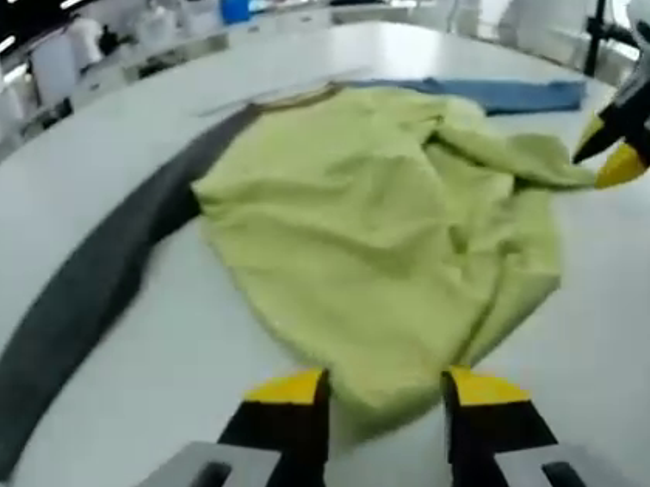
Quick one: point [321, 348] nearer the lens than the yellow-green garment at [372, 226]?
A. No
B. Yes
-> B
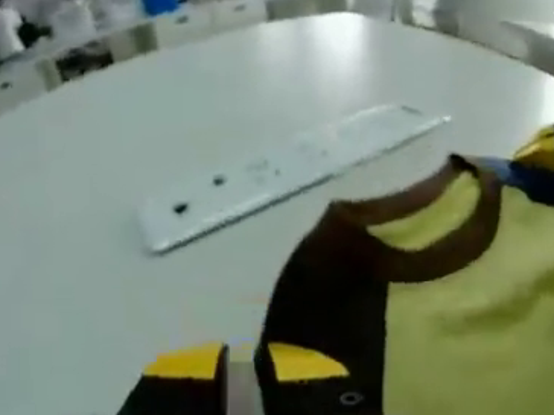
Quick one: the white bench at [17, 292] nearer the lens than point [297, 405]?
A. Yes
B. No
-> B
